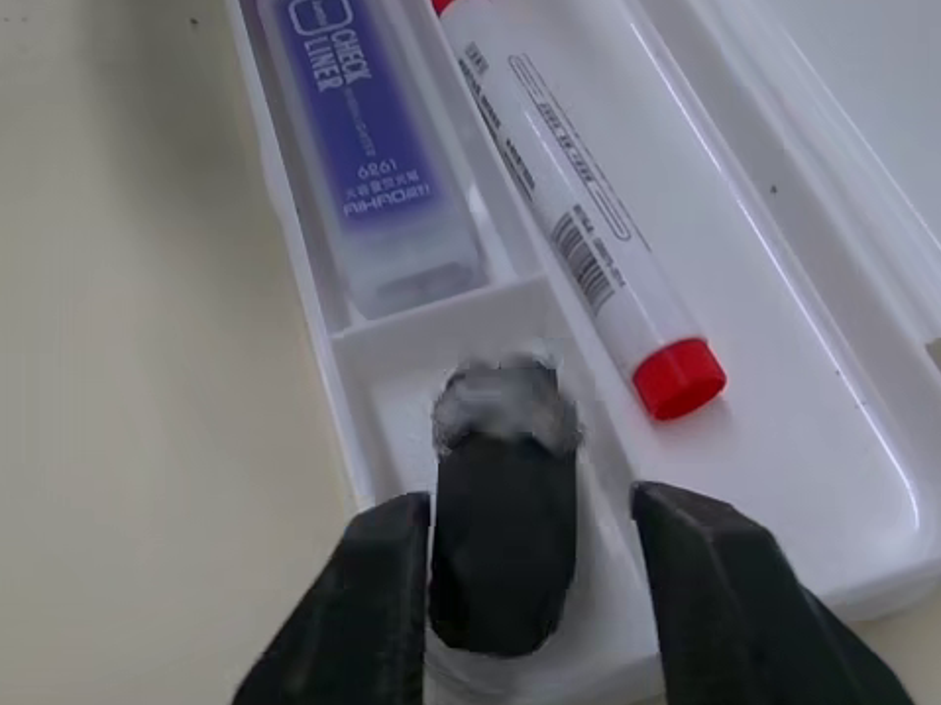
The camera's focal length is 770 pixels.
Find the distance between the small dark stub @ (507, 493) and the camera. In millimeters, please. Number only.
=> 99
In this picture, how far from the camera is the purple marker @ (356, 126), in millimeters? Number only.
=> 144
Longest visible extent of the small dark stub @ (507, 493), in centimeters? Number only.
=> 4.0
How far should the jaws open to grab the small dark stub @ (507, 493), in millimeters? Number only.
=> 19
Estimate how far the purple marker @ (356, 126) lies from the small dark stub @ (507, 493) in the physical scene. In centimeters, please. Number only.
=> 8.3
